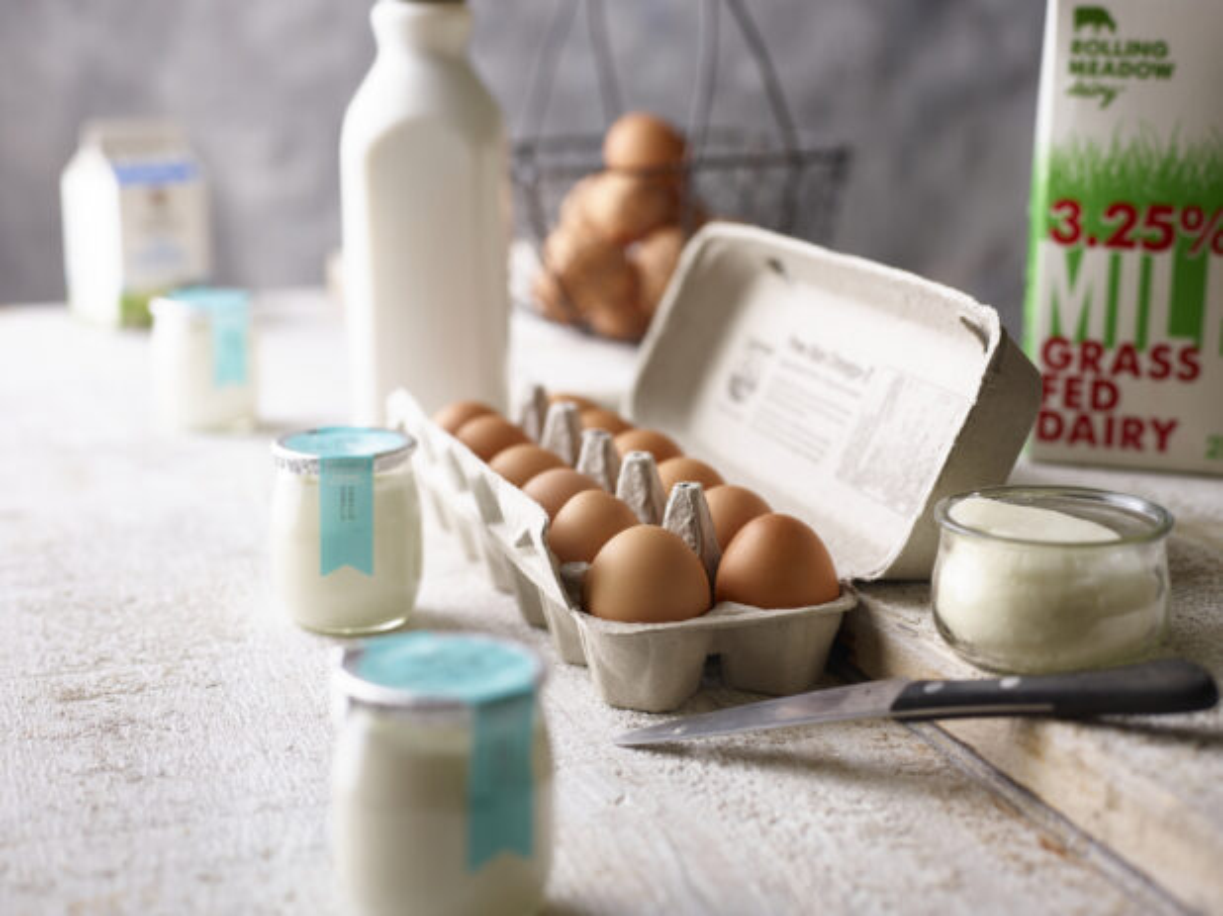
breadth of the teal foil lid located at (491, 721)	55 mm.
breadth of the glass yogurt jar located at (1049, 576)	81 mm.
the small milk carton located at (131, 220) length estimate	148 mm.
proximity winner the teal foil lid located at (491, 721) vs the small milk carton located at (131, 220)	The teal foil lid.
